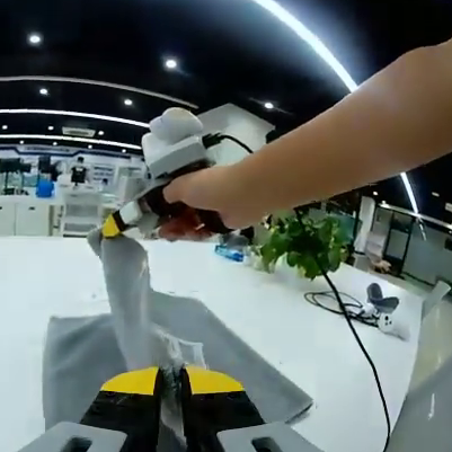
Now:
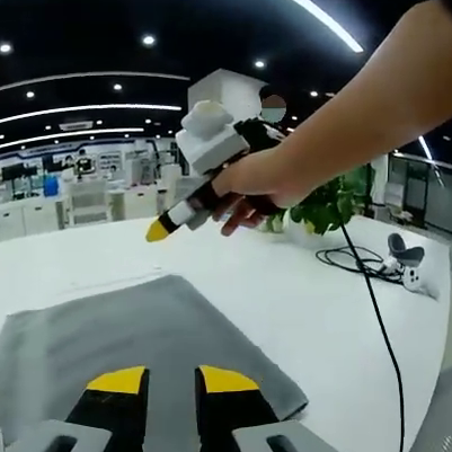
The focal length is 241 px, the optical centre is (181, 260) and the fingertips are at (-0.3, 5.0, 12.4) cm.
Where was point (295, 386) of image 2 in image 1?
[303, 393]
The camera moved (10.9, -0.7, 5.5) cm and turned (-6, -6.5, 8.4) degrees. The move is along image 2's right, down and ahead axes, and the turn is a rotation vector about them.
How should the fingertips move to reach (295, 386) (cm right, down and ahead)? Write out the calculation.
In image 1: (303, 393)
Lens distortion: too large to triangulate
Estimated depth ≈ 23.8 cm
Right of the camera ≈ 13.9 cm
Down from the camera ≈ 15.2 cm
From the fingertips = (right, down, depth) - fingertips = (13.9, 15.2, 23.8) - (-0.3, 5.0, 12.4) = (14.2, 10.2, 11.4) cm
Between the fingers? no
